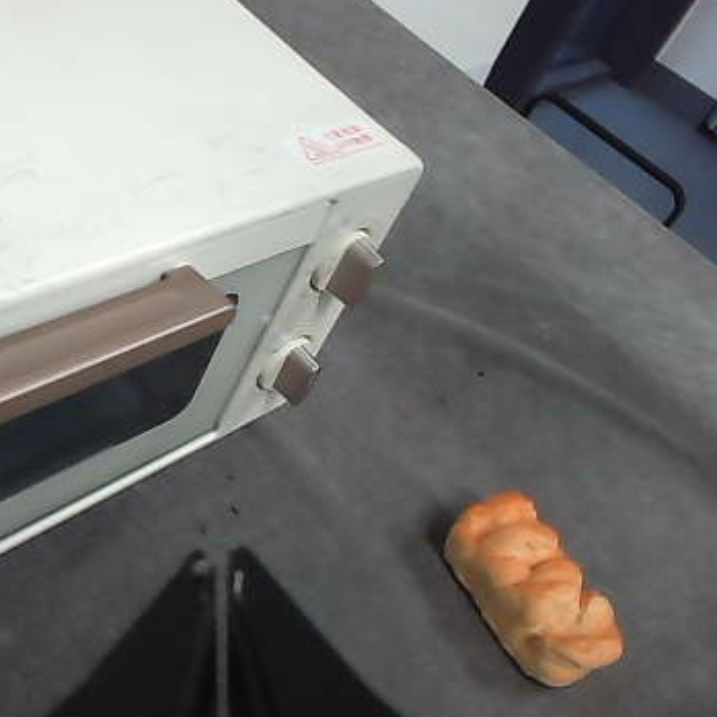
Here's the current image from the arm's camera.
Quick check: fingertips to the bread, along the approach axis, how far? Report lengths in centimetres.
Along where the gripper points, the separation between its tips and the bread is 31.8 cm.

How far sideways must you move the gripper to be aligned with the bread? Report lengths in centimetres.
The left-right offset of the bread with respect to the end effector is 16.4 cm right.

